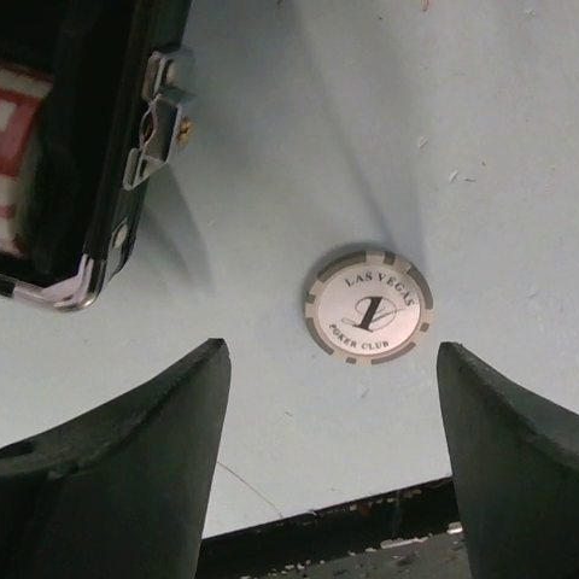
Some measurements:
how far ahead of the gripper tips is the chip at 369,296 along its axis
Answer: 2.1cm
Relative to where the hand is now, is the chip at 369,296 left or right?
Answer: right
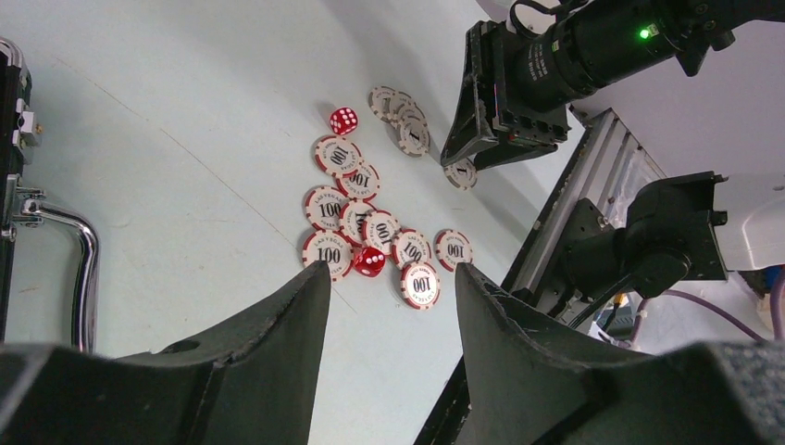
how far ahead of the gripper tips is the silver handle at 39,209 along its axis
Answer: 5.3cm
Relative to where the hand is now, is the red die at 368,257 left or right?
Answer: left
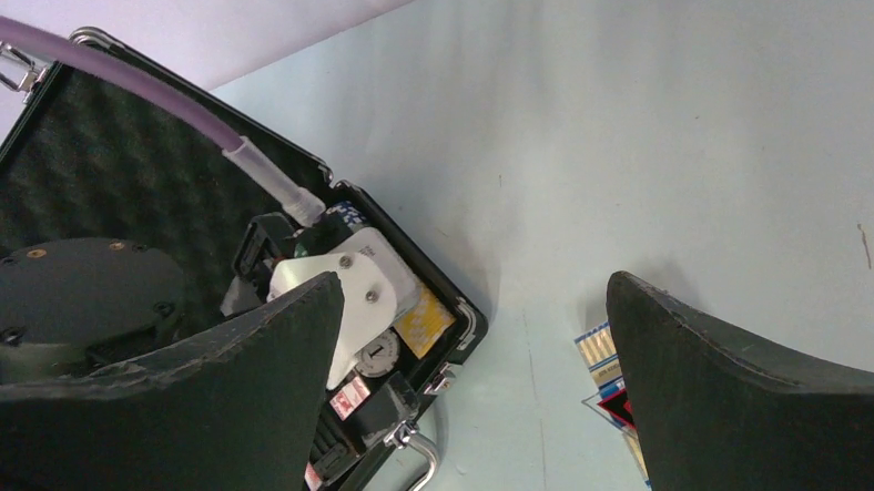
how far ahead of the gripper tips is the case at 112,174 along its axis
Answer: 17.9cm
Relative to where the hand is now, is the case at 112,174 left or right?
Answer: left
